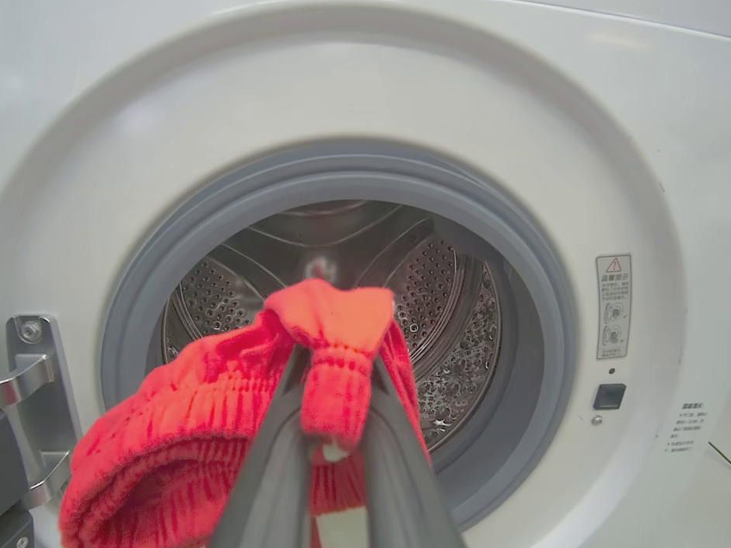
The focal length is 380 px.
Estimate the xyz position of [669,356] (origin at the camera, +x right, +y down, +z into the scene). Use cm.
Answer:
(20.6, 5.6, 27.9)

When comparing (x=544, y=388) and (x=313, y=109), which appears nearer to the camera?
(x=313, y=109)

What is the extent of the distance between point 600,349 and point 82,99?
1.123 feet

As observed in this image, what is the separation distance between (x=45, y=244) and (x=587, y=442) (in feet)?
1.24

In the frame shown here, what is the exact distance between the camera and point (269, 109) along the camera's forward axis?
0.19 metres

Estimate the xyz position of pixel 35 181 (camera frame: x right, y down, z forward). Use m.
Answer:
(-0.161, -0.045, 0.169)

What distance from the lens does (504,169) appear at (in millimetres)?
223

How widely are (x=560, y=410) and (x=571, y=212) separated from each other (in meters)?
0.15

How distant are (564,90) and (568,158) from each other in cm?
4.0

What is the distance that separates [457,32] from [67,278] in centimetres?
23.3

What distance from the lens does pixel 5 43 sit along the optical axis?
13.9 cm

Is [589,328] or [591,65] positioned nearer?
[591,65]

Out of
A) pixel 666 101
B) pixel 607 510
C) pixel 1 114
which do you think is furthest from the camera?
pixel 607 510

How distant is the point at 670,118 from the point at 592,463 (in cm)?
24.4

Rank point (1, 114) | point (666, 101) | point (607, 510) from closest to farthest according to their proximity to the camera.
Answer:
point (1, 114) → point (666, 101) → point (607, 510)

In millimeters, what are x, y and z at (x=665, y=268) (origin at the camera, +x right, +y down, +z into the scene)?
(186, -3, 255)

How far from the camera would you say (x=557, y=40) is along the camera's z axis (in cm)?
19.2

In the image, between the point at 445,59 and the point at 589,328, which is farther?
the point at 589,328

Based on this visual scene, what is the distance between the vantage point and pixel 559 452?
30.5 centimetres

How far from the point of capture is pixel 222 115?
18.3 centimetres

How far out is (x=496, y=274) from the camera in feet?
0.82

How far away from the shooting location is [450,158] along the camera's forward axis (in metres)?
0.22

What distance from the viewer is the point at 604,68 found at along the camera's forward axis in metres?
0.20
